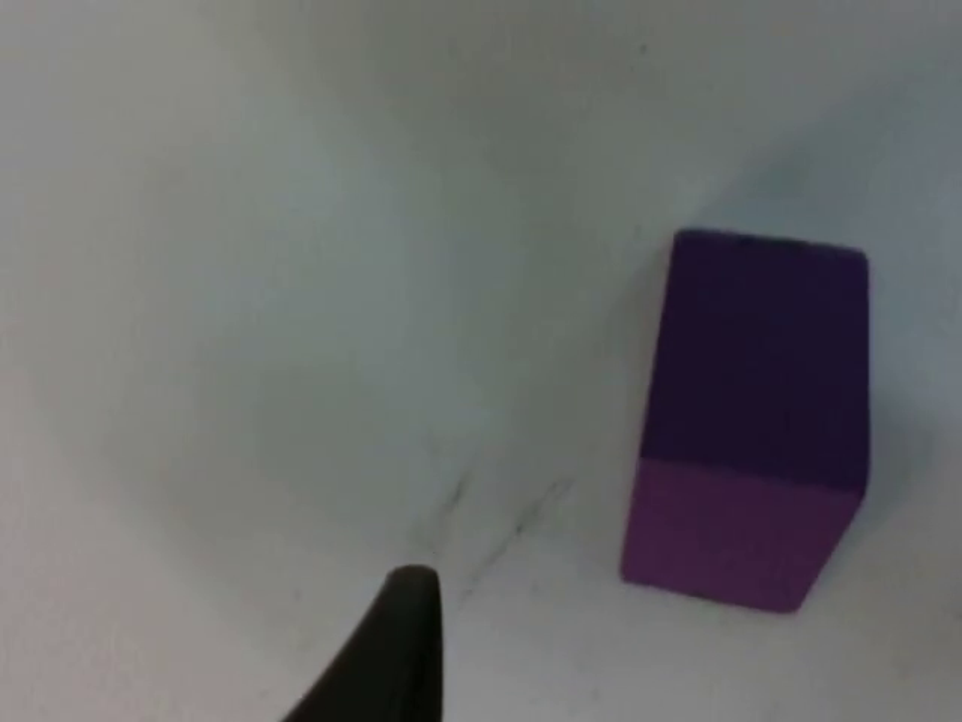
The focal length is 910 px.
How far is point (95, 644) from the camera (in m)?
0.192
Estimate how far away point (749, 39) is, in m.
0.146
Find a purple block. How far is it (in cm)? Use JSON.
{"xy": [753, 480], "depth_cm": 12.5}
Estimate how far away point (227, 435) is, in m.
0.178
